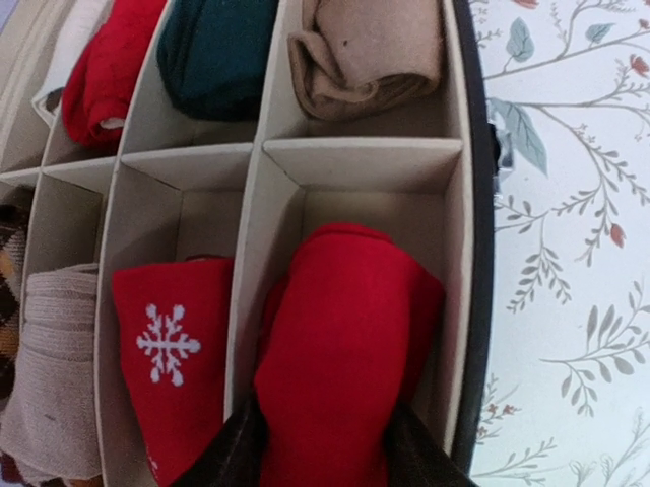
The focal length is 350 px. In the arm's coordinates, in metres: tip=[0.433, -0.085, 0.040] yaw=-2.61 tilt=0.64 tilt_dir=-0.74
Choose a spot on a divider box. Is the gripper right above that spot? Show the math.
Divider box: pixel (469, 264)
Going straight down, the gripper lands at: (323, 414)
Error right in the image: about 0.039 m
Error up in the image: about 0.043 m
Image right, in the arm's axes = (cos(yaw), sin(yaw)) = (cos(-2.61), sin(-2.61)) = (-0.862, -0.507)
Image up, in the arm's axes = (-sin(yaw), cos(yaw)) = (0.507, -0.862)
Move = error right * image right + error up * image up = 0.039 * (-0.862, -0.507) + 0.043 * (0.507, -0.862) = (-0.012, -0.057) m
Target = tip + move = (0.433, -0.085) + (-0.012, -0.057) = (0.421, -0.142) m
Length of the move = sqrt((-0.012)^2 + (-0.057)^2) = 0.058 m
Lined up (within 0.02 m)? 0.058 >= 0.02, so no
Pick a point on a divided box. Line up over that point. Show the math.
Divided box: pixel (479, 305)
Going straight down, the gripper lands at: (323, 414)
Error right in the image: about 0.043 m
Error up in the image: about 0.033 m
Image right, in the arm's axes = (cos(yaw), sin(yaw)) = (cos(-2.61), sin(-2.61)) = (-0.862, -0.507)
Image up, in the arm's axes = (-sin(yaw), cos(yaw)) = (0.507, -0.862)
Move = error right * image right + error up * image up = 0.043 * (-0.862, -0.507) + 0.033 * (0.507, -0.862) = (-0.020, -0.050) m
Target = tip + move = (0.433, -0.085) + (-0.020, -0.050) = (0.413, -0.135) m
Length of the move = sqrt((-0.020)^2 + (-0.050)^2) = 0.054 m
Lined up before moving (within 0.02 m)? 0.054 >= 0.02, so no
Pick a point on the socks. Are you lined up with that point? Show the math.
Socks: pixel (345, 346)
Going straight down, the gripper lands at: (323, 414)
Error right in the image: about 0.009 m
Error up in the image: about 0.024 m
Image right, in the arm's axes = (cos(yaw), sin(yaw)) = (cos(-2.61), sin(-2.61)) = (-0.862, -0.507)
Image up, in the arm's axes = (-sin(yaw), cos(yaw)) = (0.507, -0.862)
Move = error right * image right + error up * image up = 0.009 * (-0.862, -0.507) + 0.024 * (0.507, -0.862) = (0.004, -0.025) m
Target = tip + move = (0.433, -0.085) + (0.004, -0.025) = (0.437, -0.110) m
Length of the move = sqrt(0.004^2 + (-0.025)^2) = 0.025 m
Lined up (within 0.02 m)? 0.025 >= 0.02, so no
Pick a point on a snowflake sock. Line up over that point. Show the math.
Snowflake sock: pixel (168, 346)
Going straight down, the gripper lands at: (323, 414)
Error right in the image: about -0.045 m
Error up in the image: about 0.020 m
Image right, in the arm's axes = (cos(yaw), sin(yaw)) = (cos(-2.61), sin(-2.61)) = (-0.862, -0.507)
Image up, in the arm's axes = (-sin(yaw), cos(yaw)) = (0.507, -0.862)
Move = error right * image right + error up * image up = -0.045 * (-0.862, -0.507) + 0.020 * (0.507, -0.862) = (0.049, 0.006) m
Target = tip + move = (0.433, -0.085) + (0.049, 0.006) = (0.482, -0.079) m
Length of the move = sqrt(0.049^2 + 0.006^2) = 0.049 m
Lined up before moving (within 0.02 m)? 0.049 >= 0.02, so no
